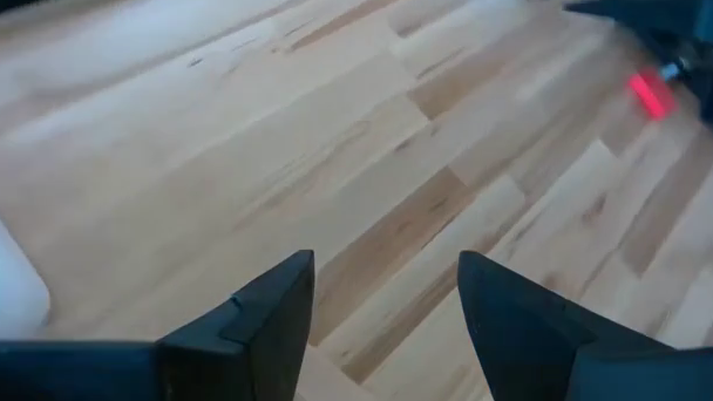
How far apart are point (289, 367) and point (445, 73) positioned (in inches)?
15.51

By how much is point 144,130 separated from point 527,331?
0.32m

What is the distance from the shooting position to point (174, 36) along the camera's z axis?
0.34 m

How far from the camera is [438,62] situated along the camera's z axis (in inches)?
16.40

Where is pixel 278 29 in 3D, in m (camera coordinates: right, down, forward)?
(-0.077, -0.168, 0.374)

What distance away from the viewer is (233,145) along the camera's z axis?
0.32 meters

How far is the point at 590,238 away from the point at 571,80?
205 mm

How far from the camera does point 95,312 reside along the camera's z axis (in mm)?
259

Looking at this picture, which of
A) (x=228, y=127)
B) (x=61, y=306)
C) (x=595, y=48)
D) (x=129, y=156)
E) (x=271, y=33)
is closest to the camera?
(x=61, y=306)

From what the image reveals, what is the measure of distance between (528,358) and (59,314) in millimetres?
299

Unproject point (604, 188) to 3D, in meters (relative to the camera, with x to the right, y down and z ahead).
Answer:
(0.280, -0.014, 0.424)

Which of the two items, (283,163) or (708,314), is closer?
(283,163)

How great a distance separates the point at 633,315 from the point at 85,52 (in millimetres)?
564

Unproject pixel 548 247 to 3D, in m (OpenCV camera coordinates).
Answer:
(0.192, 0.048, 0.377)

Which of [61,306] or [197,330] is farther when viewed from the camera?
[61,306]

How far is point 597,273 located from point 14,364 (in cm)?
45.0

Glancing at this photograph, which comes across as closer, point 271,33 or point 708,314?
point 271,33

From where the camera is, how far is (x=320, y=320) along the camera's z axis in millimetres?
297

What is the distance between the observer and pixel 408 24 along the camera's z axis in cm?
42.4

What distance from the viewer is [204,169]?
0.31 meters

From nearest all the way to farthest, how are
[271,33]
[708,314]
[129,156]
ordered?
[129,156] < [271,33] < [708,314]

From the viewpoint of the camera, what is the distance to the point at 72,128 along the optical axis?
0.29 metres

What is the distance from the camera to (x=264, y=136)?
13.16 inches
